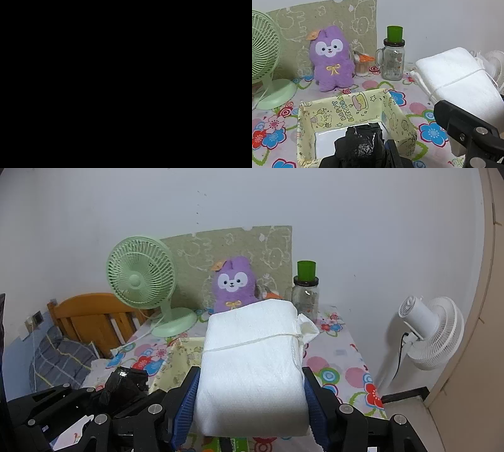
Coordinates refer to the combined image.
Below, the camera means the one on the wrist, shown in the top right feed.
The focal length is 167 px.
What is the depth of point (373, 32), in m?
0.608
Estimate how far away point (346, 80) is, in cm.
54.7
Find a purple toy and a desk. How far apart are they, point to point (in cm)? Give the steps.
Purple toy: at (330, 60), depth ~ 51.3 cm
Desk: at (265, 146), depth ~ 36.0 cm
Offset across the image ~ 28.6 cm
Depth offset = 51.3 - 36.0 = 15.3 cm
Distance = sqrt(offset across the image**2 + depth offset**2) = sqrt(28.6**2 + 15.3**2) = 32.4 cm
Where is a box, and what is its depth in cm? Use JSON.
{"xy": [355, 106], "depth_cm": 37.1}
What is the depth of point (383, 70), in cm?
58.2
